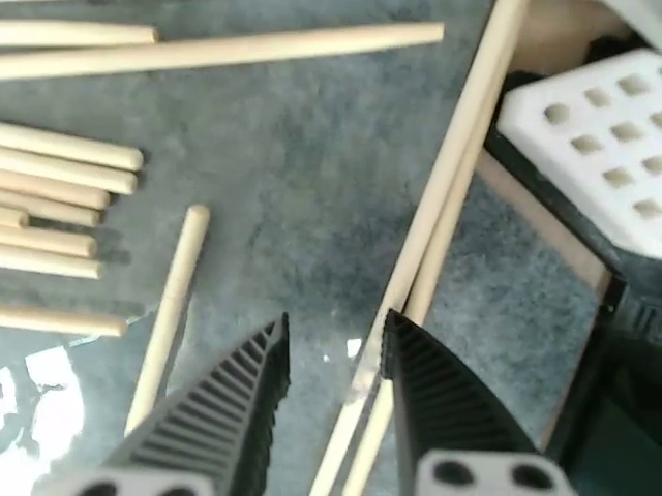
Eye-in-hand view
**Question:** Is the surface at [552, 172] in excess of 300 mm from the lens?
**Answer:** nope

**Question:** Next, the distance between the surface at [339, 298] and the surface at [50, 316]. Report lengths in mm. Roughly is fine.
**Answer:** 83 mm

**Question:** how far apart the surface at [176, 120] and the surface at [552, 172]
Report lengths in mm. Roughly is fine.
**Answer:** 95 mm

**Question:** What's the distance from my viewpoint to the surface at [339, 298] (mm)? Roughly is fine.
**Answer:** 132 mm

**Question:** Quick check: how far is the surface at [163, 304] from the surface at [231, 66] (mm)? Roughly is fine.
**Answer:** 65 mm

**Question:** Please tell me the depth of the surface at [176, 120] as seen from the camera. Report lengths in mm. Roughly is fine.
**Answer:** 122 mm

**Question:** distance camera the surface at [231, 66]
Report lengths in mm. Roughly is fine.
**Answer:** 118 mm

**Question:** How far does the camera sit from the surface at [50, 316] (mm)? Roughly is fine.
**Answer:** 134 mm

